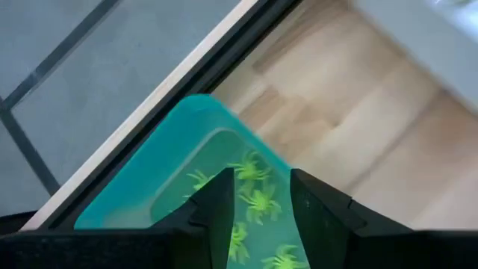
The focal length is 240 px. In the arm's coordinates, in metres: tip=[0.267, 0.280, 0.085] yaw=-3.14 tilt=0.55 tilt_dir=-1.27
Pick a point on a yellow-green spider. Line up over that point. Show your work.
Yellow-green spider: at (263, 206)
Going straight down, the gripper lands at: (274, 178)
Error right in the picture ~ -0.009 m
Error up in the picture ~ -0.021 m
Picture right, in the arm's axes = (cos(yaw), sin(yaw)) = (cos(-3.14), sin(-3.14)) = (-1.000, -0.002)
Picture up, in the arm's axes = (-sin(yaw), cos(yaw)) = (0.002, -1.000)
Move = error right * picture right + error up * picture up = -0.009 * (-1.000, -0.002) + (-0.021) * (0.002, -1.000) = (0.009, 0.021) m
Target = tip + move = (0.267, 0.280) + (0.009, 0.021) = (0.276, 0.301) m
Length of the move = sqrt(0.009**2 + 0.021**2) = 0.023 m
Lined up before moving (within 0.02 m)? 0.023 >= 0.02, so no
